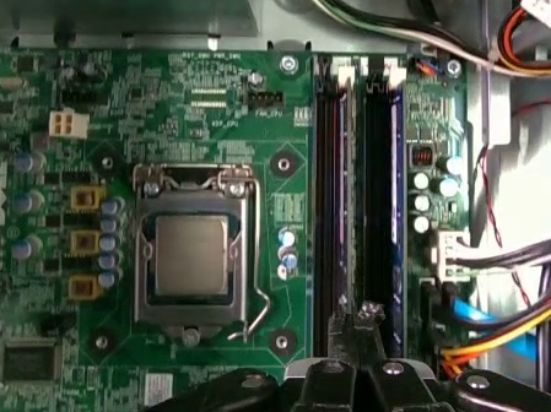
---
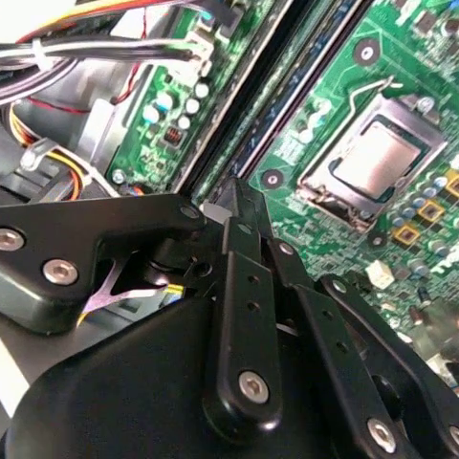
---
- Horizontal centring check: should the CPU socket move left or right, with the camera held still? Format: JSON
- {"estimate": "left"}
